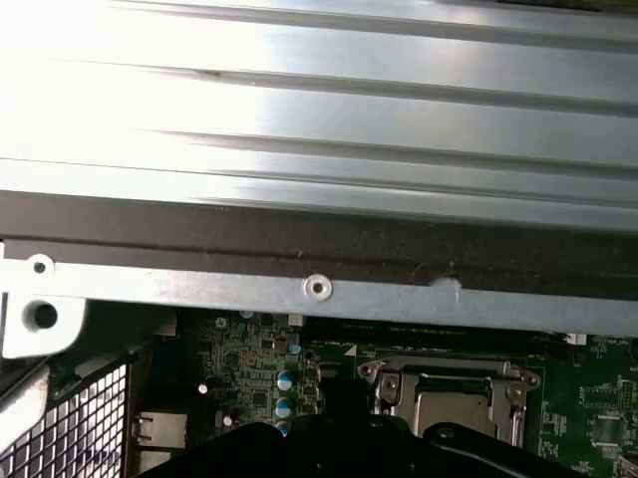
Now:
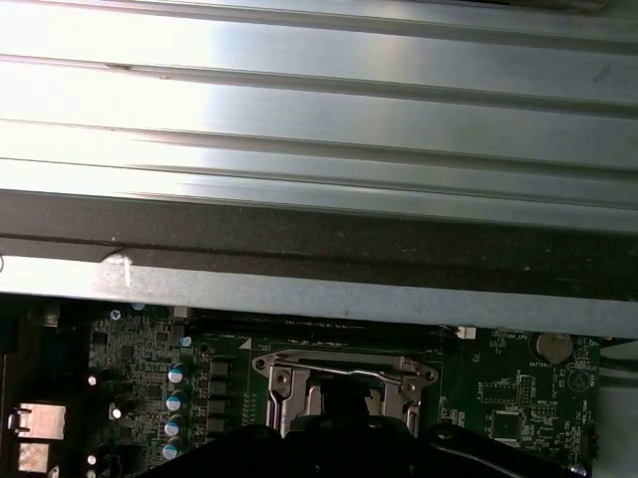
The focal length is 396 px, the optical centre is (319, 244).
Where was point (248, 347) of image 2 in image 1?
[353, 353]
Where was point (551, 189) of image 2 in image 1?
out of view
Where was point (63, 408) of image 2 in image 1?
[184, 416]
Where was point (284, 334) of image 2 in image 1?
[390, 340]
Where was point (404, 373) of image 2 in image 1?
[508, 379]
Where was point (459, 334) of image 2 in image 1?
[568, 340]
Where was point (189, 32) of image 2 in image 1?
[283, 39]
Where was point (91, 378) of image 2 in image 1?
[201, 387]
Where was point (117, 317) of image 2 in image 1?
[222, 324]
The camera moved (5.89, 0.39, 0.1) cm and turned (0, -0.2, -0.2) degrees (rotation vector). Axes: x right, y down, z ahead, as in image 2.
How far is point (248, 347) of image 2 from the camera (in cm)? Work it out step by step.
In image 1: (353, 353)
Lens distortion: small
Corrected for the turn = (353, 353) rotated by (0, 0.2, 0.2) degrees = (354, 353)
Disparity in x = 354 - 248 = 106 px
Pixels from centre = 354 - 319 = 35 px
Depth = (focal length · move right - pixels from centre · move ahead) / disparity = (396 · 5.89 - 35 · 0.1) / 106 = (2332.44 - 3.5) / 106 = 2328.94 / 106 = 22.0 cm
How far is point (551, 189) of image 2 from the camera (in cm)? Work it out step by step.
In image 1: out of view, so can't triangulate
Depth ≈ 23.9 cm
